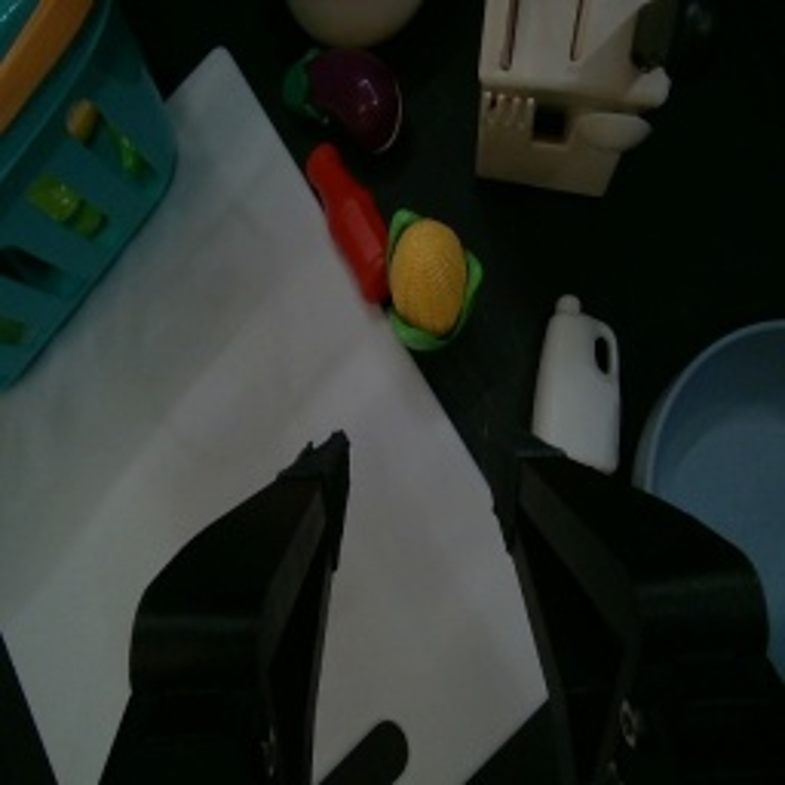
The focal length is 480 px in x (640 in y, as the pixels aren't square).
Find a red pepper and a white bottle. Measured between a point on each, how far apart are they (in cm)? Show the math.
Red pepper: at (357, 210), depth ≈ 23.4 cm
White bottle: at (574, 384), depth ≈ 21.0 cm
Difference across the image ≈ 11.6 cm
Depth difference = 23.4 − 21.0 = 2.4 cm
Distance = √(difference across the image² + depth difference²) = √(11.6² + 2.4²) = 11.8 cm
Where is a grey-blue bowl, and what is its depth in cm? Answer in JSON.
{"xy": [722, 461], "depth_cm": 22.3}
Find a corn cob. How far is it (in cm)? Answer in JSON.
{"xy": [427, 277], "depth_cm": 19.0}
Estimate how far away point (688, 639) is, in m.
0.071
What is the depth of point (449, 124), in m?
0.260
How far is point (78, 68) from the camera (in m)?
0.181
